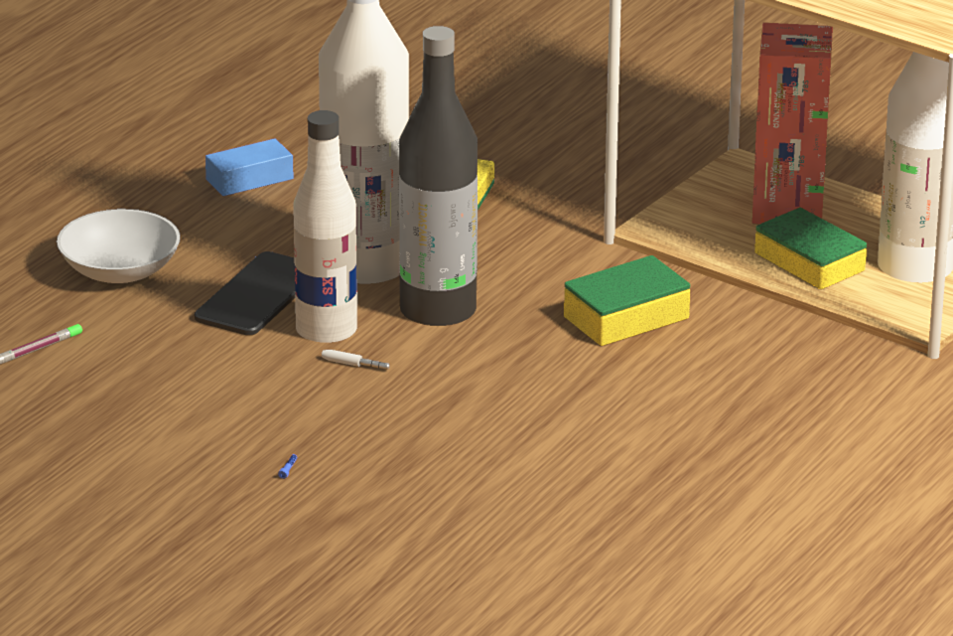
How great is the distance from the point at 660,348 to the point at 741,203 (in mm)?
291

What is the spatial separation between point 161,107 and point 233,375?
0.564 metres

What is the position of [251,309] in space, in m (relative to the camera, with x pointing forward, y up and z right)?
(3.941, 0.008, -0.221)

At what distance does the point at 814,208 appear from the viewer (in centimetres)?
407.6

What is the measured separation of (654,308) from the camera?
391.4 cm

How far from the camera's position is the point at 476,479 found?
12.118 feet

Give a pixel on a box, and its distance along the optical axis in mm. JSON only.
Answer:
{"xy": [791, 119], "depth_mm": 4028}

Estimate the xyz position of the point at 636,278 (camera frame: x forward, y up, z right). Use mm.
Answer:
(3934, 38, 157)

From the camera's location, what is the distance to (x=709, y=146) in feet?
13.968

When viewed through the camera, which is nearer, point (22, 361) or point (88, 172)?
point (22, 361)

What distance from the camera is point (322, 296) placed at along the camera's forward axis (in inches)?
152.67

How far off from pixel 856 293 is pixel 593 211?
31.5 centimetres

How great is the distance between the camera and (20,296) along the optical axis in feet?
13.048

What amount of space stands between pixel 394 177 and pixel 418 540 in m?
0.487

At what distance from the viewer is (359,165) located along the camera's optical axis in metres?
3.935

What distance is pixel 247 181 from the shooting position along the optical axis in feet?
13.657

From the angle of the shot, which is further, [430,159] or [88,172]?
[88,172]

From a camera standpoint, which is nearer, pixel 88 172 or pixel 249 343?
pixel 249 343
